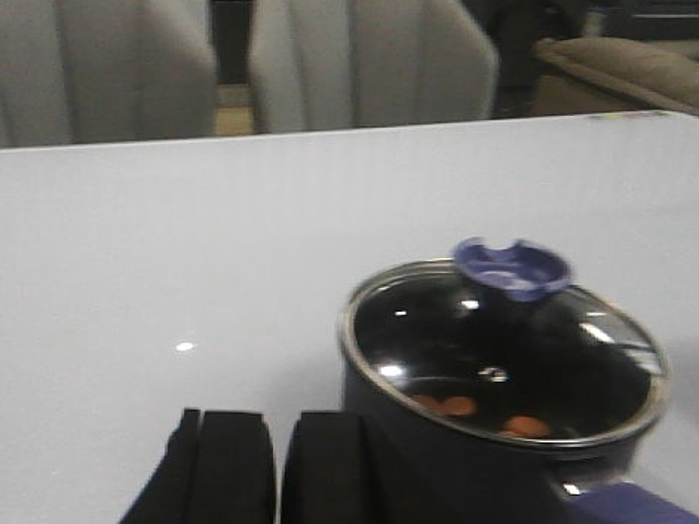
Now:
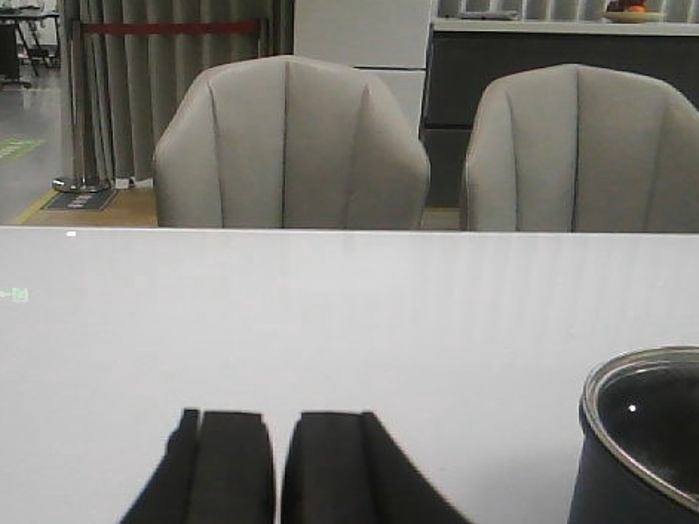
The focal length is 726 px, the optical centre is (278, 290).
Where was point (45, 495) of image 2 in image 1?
out of view
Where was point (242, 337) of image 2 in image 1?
[39, 273]
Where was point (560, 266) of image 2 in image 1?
[336, 165]
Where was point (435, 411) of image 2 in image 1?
[229, 328]
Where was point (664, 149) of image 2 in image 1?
[427, 32]
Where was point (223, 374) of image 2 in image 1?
[23, 317]
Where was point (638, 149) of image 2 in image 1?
[405, 32]
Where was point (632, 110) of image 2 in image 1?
out of view
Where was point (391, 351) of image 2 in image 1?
[186, 271]
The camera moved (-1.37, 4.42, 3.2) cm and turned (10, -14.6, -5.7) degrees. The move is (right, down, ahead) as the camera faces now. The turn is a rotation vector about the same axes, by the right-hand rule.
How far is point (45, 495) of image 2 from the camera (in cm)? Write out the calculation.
In image 1: out of view, so can't triangulate
Depth by eye ~ 41.0 cm
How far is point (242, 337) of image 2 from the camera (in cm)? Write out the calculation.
In image 1: (39, 273)
Lens distortion: small
Corrected for the turn = (39, 273) rotated by (-10, 14.6, 5.7) degrees = (228, 385)
Shift in y = 385 - 337 = 48 px
Pixels from centre = 385 - 290 = 95 px
Depth = (focal length * move down - pixels from centre * move ahead) / shift = (726 * 4.42 - 95 * 3.2) / 48 = (3208.92 - 304) / 48 = 2904.92 / 48 = 60.5 cm
